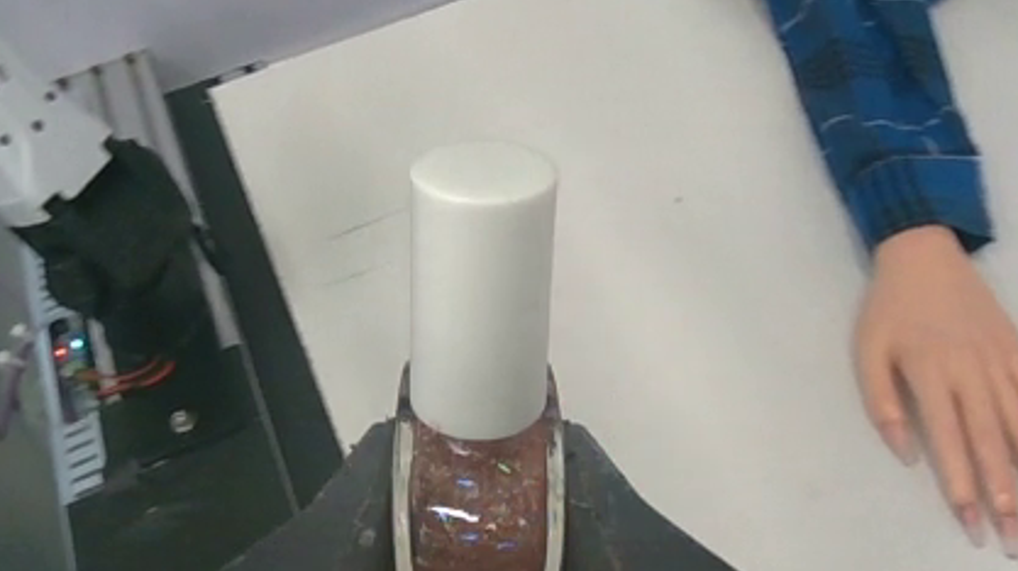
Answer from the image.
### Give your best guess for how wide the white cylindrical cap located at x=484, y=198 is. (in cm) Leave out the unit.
1.5

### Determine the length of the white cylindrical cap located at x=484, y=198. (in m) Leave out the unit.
0.033

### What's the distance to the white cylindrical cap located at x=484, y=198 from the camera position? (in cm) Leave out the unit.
9.3

